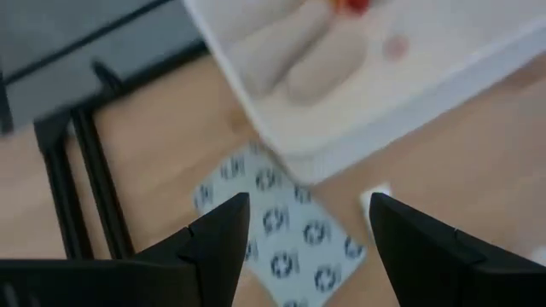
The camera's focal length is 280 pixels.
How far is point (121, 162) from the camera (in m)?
0.406
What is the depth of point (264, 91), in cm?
39.6
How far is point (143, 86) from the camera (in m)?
0.441
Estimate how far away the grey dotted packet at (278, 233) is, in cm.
32.3
